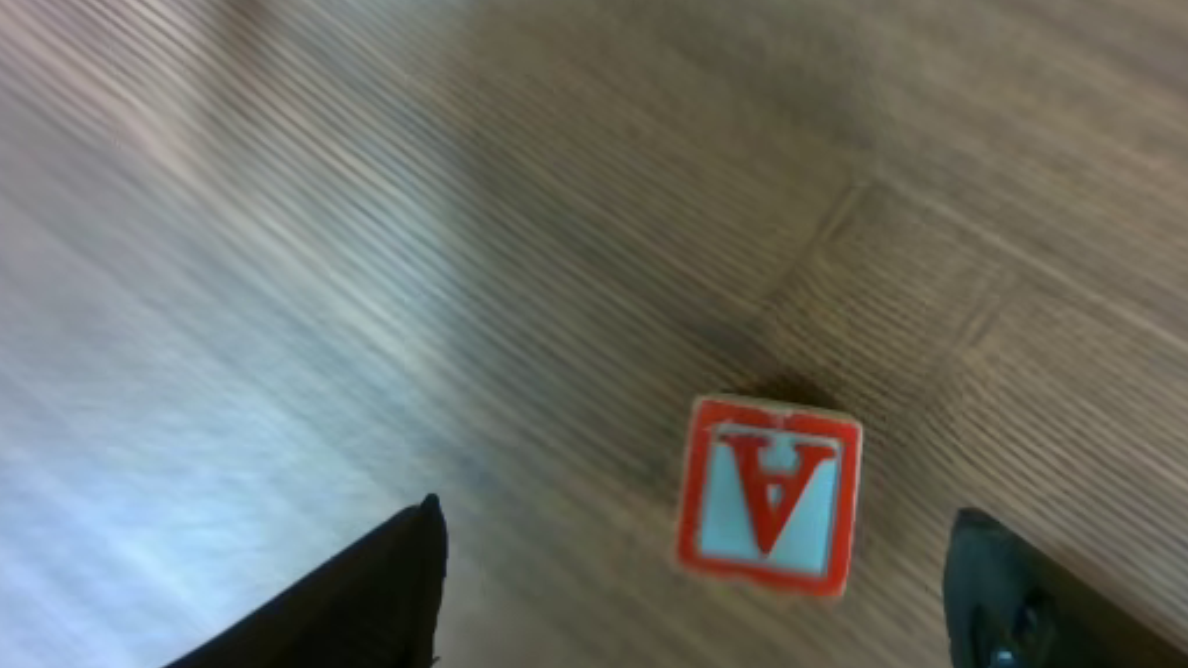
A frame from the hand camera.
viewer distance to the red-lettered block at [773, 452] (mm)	129
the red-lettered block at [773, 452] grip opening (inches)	1.2
